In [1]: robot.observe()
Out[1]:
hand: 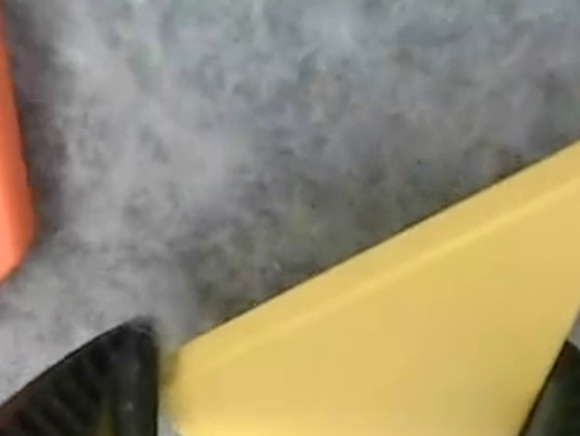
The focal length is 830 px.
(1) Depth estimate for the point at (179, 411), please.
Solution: 115 mm
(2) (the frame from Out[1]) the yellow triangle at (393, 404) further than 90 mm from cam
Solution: yep
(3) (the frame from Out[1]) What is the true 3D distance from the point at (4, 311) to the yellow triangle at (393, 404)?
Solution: 57 mm
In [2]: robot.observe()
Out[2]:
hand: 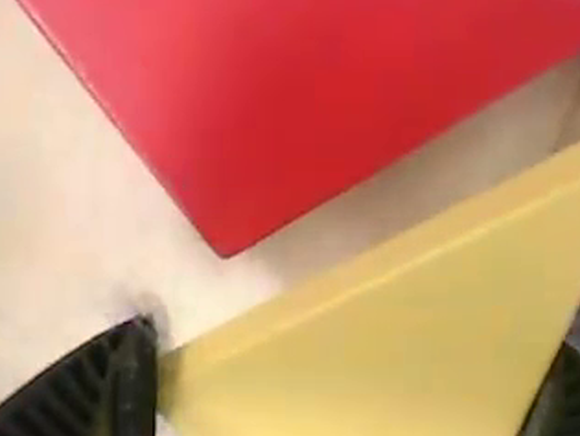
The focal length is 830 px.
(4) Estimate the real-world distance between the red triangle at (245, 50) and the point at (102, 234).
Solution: 43 mm
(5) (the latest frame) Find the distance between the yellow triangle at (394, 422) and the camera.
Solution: 119 mm
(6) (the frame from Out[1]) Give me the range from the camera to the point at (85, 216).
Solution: 113 mm
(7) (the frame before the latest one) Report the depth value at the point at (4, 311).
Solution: 121 mm
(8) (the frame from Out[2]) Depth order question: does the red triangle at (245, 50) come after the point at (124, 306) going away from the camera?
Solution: nope
